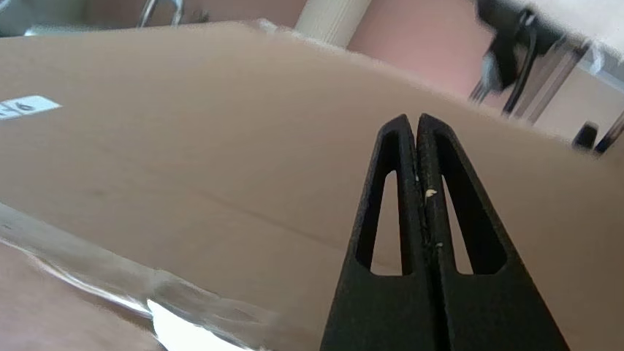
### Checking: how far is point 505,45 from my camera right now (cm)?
around 129.2 cm

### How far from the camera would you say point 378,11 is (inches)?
around 60.6 in

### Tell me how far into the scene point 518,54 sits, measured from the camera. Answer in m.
around 1.282 m

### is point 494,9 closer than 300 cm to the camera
yes

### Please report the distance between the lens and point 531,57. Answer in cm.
around 125.7 cm

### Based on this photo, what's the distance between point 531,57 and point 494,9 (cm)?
around 18.0 cm

